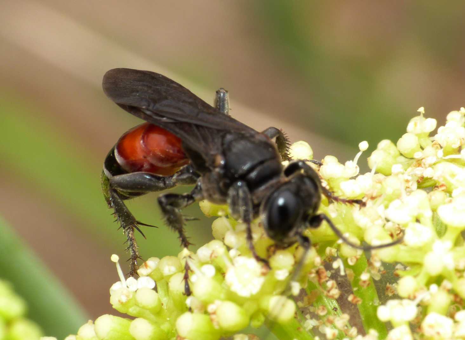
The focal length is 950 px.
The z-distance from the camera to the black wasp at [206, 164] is 56 mm.
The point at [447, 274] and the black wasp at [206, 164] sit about 16 mm from each other.
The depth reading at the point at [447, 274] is 48 mm.
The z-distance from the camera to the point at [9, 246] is 57 mm.
